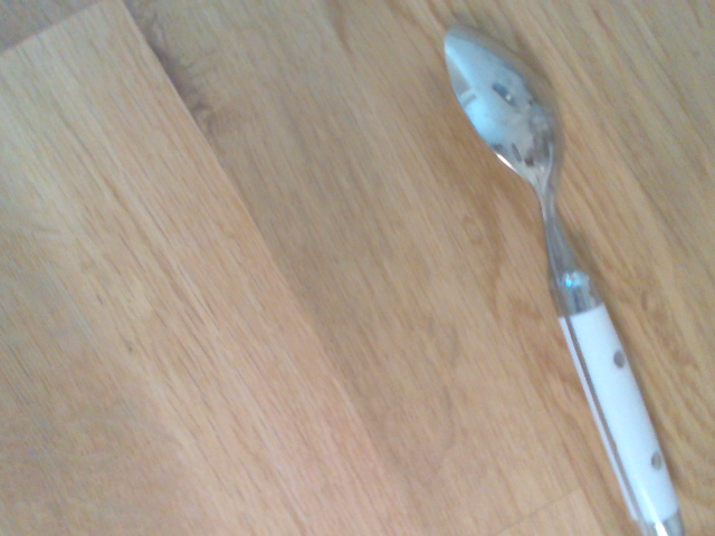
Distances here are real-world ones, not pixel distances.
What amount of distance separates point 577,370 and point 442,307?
0.05 metres

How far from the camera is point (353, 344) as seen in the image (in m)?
0.20

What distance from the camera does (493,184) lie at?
0.21 meters

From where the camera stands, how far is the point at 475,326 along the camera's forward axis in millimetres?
208

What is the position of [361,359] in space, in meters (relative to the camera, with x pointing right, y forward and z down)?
(0.001, 0.206, 0.030)

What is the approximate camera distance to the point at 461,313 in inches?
8.19

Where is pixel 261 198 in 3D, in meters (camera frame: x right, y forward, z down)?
(-0.029, 0.203, -0.019)

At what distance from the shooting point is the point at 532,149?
202mm

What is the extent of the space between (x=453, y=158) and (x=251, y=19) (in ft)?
0.24

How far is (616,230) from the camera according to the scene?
0.21 metres

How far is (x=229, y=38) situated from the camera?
0.662 feet

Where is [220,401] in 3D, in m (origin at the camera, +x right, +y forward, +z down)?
(-0.041, 0.202, 0.042)

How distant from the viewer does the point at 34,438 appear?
0.20 metres

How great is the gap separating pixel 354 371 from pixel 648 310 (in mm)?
93

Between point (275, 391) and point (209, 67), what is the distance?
9.8 cm

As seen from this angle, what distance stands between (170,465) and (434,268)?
0.321 feet

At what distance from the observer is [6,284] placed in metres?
0.20

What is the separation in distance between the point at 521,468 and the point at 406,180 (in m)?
0.10
